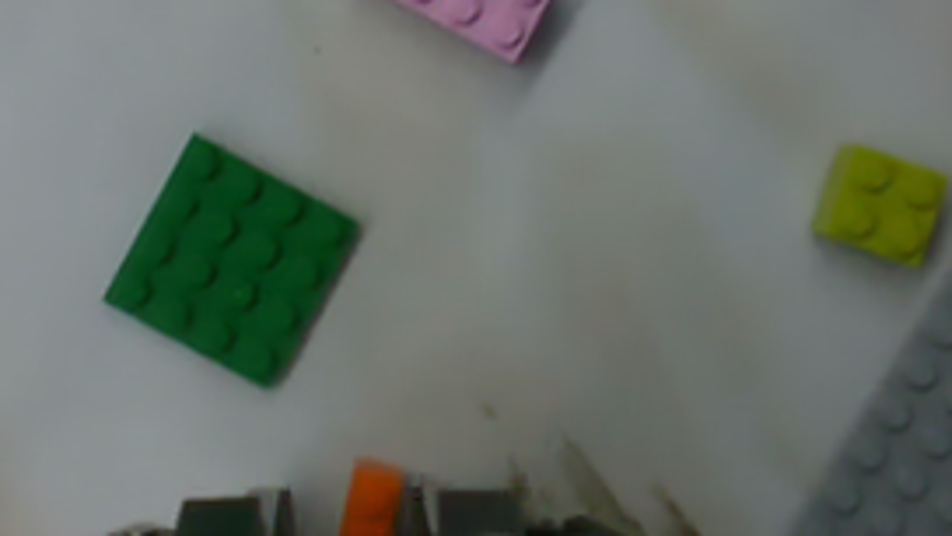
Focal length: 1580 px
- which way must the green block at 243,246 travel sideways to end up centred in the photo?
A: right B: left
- A
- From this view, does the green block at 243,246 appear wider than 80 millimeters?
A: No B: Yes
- A
